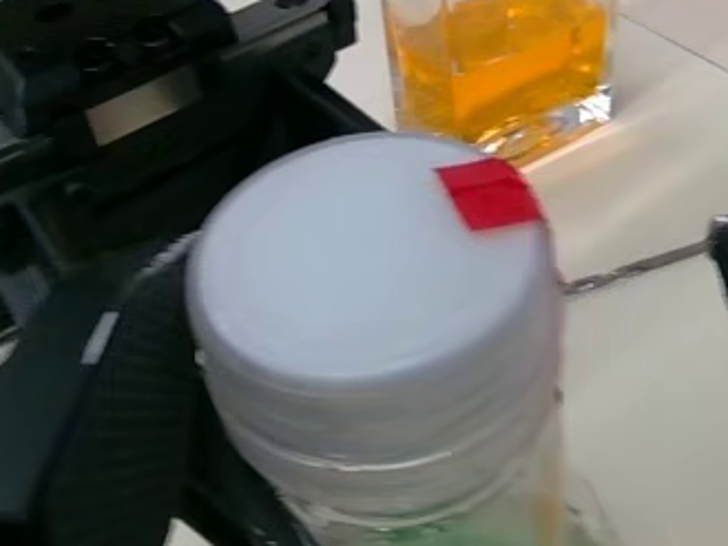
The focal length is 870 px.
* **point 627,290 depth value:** 331 mm
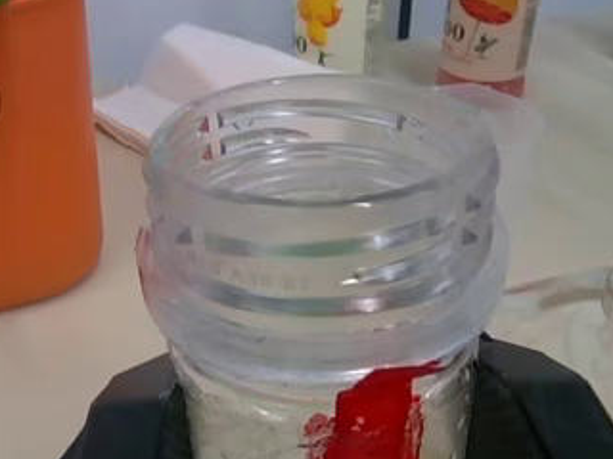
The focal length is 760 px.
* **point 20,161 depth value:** 324 mm
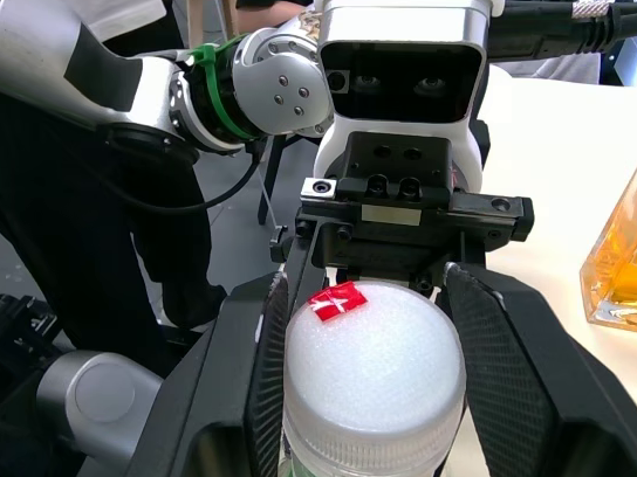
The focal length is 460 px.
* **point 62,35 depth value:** 259 mm
